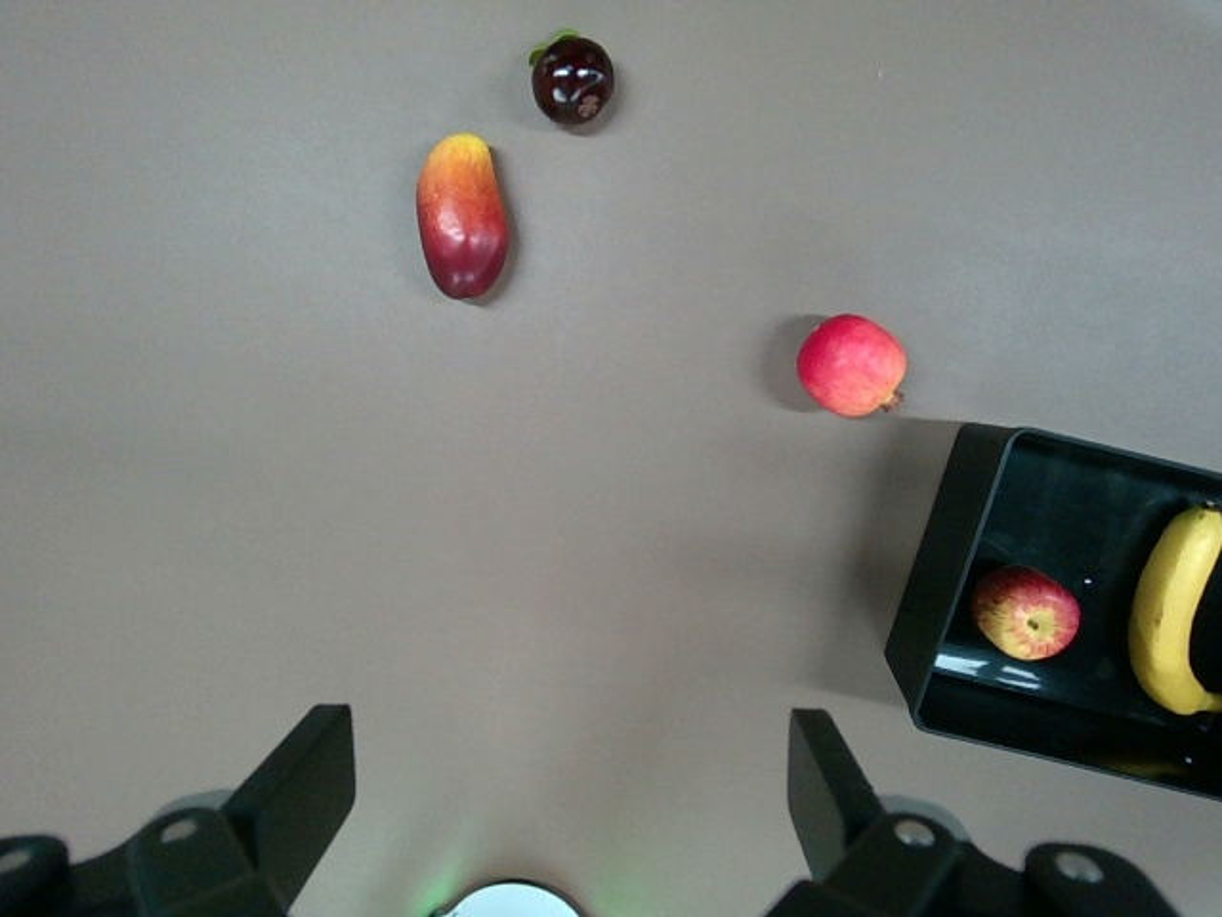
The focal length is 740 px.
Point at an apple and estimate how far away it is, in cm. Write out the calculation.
Position in the image: (1026, 612)
Opposite edges: (999, 650), (1048, 577)
Size in the image = sqrt((1048 - 999)^2 + (650 - 577)^2) = 88 px
Actual size ≈ 7.0 cm
Distance = focal length * actual size / size in the image = 740 * 7.0 / 88 = 58.9 cm
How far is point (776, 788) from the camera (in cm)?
69.0
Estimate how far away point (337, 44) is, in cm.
57.7
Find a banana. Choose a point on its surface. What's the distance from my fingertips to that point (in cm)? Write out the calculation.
Where the fingertips would meet: pixel (570, 746), depth ≈ 16.4 cm
Banana: pixel (1175, 608), depth ≈ 60.2 cm
Forward = object depth - fingertip depth = 60.2 - 16.4 = 43.8 cm
Right of the fingertips ≈ 46.9 cm
Down from the fingertips ≈ 5.4 cm
Total distance = sqrt(forward^2 + right^2 + down^2) = sqrt(43.8^2 + 46.9^2 + 5.4^2) = 64.4 cm
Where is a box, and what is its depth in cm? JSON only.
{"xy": [940, 595], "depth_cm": 57.1}
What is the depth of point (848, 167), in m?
0.580
